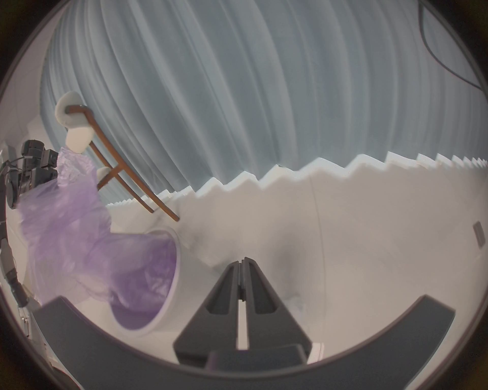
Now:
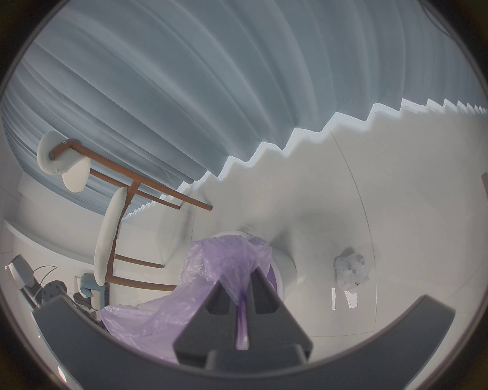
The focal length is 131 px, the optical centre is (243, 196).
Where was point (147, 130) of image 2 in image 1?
[149, 130]
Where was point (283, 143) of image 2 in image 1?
[260, 175]
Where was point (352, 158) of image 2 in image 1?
[324, 201]
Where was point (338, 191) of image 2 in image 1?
[300, 230]
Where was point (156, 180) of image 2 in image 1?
[143, 178]
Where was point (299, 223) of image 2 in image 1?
[250, 254]
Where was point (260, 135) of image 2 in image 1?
[243, 165]
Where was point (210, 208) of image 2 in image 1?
[177, 219]
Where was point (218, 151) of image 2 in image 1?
[203, 169]
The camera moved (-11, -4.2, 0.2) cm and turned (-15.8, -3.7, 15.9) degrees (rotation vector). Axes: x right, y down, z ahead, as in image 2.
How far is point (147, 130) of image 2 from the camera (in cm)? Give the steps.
In image 1: (149, 130)
Lens distortion: too large to triangulate
Estimated depth ≈ 50.8 cm
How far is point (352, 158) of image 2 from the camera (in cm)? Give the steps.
In image 1: (324, 201)
Lens distortion: too large to triangulate
Estimated depth ≈ 39.3 cm
